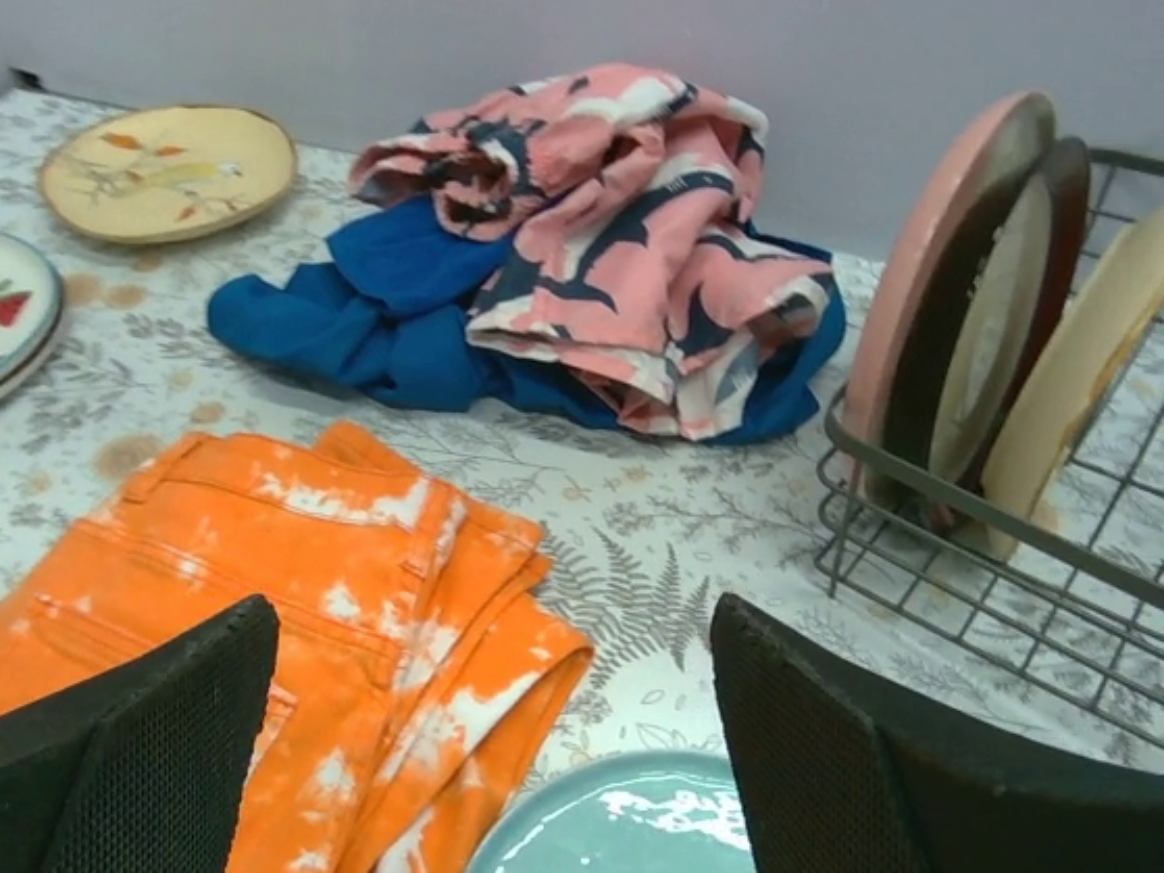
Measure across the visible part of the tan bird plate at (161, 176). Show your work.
Real size ~ 19.6 cm
Opposite edges: (43, 192), (296, 156)
Apparent size = sqrt((296 - 43)**2 + (192 - 156)**2) = 256 px
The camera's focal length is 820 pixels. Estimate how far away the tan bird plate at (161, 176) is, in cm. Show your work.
Depth = focal length * real size / apparent size = 820 * 19.6 / 256 = 62.8 cm
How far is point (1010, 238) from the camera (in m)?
0.354
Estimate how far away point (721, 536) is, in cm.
46.1
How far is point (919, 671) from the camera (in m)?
0.410
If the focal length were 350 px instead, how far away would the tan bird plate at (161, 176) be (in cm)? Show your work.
Depth = focal length * real size / apparent size = 350 * 19.6 / 256 = 26.8 cm
